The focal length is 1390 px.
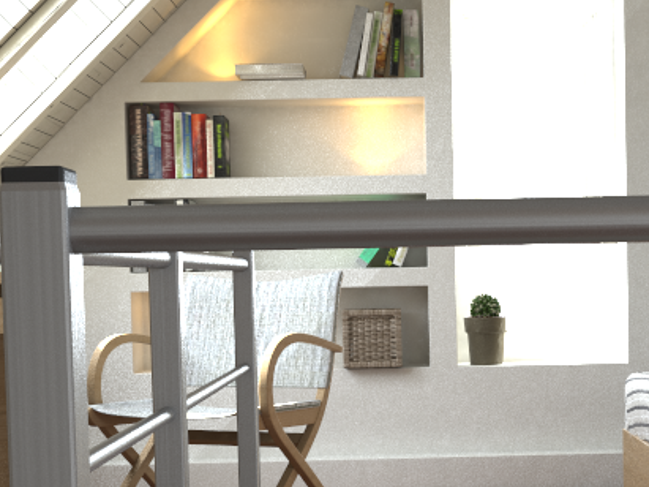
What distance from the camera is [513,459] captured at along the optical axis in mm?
4737

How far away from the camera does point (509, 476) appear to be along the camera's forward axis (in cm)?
473

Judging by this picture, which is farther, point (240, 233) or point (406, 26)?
point (406, 26)

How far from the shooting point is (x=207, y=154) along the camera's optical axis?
492cm

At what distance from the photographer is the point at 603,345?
16.4ft

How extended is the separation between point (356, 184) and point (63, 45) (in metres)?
1.08

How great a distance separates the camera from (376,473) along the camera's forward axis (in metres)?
4.76

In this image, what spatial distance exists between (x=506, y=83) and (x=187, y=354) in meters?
1.84

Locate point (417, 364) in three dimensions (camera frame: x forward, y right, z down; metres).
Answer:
(5.00, 0.34, 0.44)

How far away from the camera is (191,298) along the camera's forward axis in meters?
4.08

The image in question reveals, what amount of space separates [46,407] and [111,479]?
4.23 m

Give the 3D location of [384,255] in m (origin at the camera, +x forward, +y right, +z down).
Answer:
(5.05, 0.22, 0.04)

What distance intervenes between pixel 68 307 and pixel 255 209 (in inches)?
4.0

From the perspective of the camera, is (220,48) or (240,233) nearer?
(240,233)

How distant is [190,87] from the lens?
193 inches

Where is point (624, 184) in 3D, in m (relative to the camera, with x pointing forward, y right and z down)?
(4.84, 1.05, -0.21)

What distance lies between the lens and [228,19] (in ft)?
16.7

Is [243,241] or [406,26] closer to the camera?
[243,241]

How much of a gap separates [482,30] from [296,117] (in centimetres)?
76

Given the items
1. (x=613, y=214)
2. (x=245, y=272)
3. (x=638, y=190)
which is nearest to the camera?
(x=613, y=214)

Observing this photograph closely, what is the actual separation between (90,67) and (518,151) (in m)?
1.63

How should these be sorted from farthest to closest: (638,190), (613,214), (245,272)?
(638,190), (245,272), (613,214)

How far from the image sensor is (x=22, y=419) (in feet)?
2.24
